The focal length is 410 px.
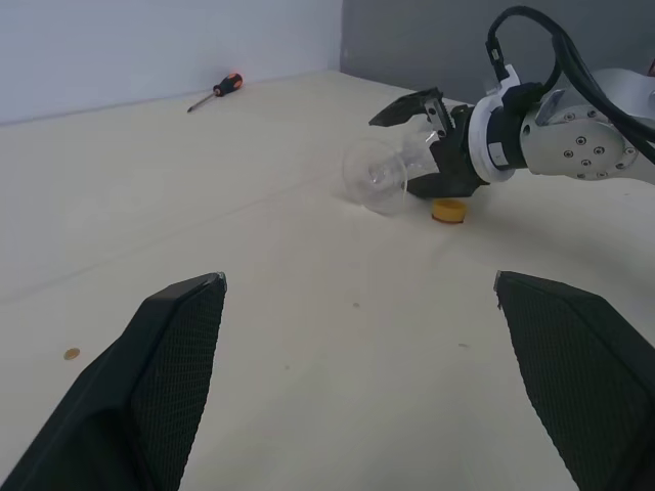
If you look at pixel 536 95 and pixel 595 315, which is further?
pixel 536 95

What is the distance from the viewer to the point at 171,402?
6.9 centimetres

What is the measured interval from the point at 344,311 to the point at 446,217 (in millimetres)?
150

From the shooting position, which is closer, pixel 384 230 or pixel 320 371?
pixel 320 371

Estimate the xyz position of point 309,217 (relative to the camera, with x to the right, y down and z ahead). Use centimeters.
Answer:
(-1.6, -2.9, 36.3)

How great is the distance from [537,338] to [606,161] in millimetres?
238

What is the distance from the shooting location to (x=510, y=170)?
1.072 ft

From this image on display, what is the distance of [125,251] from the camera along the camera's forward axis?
1.029ft

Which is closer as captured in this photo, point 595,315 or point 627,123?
point 595,315

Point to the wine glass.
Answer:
(381, 177)

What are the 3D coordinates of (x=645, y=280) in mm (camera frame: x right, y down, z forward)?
(232, 23, 290)

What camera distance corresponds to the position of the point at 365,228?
0.347 meters

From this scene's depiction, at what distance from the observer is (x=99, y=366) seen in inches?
2.46

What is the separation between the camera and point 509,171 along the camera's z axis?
32.8 centimetres

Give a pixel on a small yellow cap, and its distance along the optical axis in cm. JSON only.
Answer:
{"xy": [447, 212], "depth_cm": 35.4}

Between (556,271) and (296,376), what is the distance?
0.210 metres

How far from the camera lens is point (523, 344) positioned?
0.090m

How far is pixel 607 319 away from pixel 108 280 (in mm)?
295

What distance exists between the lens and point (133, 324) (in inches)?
2.78
